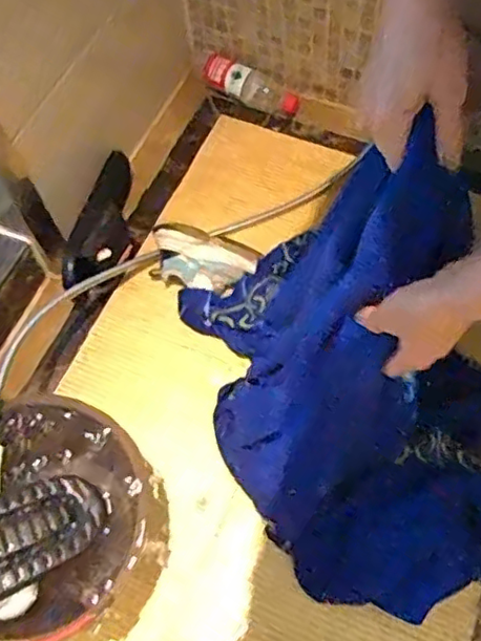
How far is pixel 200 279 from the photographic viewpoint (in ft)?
3.284

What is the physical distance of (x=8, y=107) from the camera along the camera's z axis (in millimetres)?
873

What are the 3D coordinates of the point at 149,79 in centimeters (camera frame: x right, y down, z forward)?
(-15.9, -42.6, 114.3)

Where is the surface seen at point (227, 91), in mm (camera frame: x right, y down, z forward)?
(-23, -427, 1202)

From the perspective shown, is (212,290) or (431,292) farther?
(212,290)

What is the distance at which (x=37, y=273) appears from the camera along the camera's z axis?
3.420ft

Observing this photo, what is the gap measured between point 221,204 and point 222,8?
379mm

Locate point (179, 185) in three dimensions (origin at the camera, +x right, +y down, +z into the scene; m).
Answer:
(-0.108, -0.240, 1.146)

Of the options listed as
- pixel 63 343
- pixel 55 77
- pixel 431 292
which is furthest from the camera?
pixel 63 343

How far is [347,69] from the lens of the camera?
3.725 ft

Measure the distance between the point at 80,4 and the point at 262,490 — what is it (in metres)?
0.708

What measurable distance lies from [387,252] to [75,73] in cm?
54.4

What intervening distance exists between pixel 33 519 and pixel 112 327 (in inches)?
15.29

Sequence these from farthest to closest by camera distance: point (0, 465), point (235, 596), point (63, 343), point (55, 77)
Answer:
point (63, 343) > point (55, 77) > point (235, 596) > point (0, 465)

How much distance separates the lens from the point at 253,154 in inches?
44.75

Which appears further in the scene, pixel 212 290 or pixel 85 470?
pixel 212 290

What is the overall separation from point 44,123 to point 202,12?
41.2 cm

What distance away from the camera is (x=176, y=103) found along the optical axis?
1224 mm

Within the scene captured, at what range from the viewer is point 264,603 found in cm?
82.1

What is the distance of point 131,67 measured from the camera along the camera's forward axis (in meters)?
1.082

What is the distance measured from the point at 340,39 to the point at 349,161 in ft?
0.674

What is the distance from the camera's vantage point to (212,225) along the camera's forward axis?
107.7 centimetres

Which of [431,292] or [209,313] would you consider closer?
[431,292]
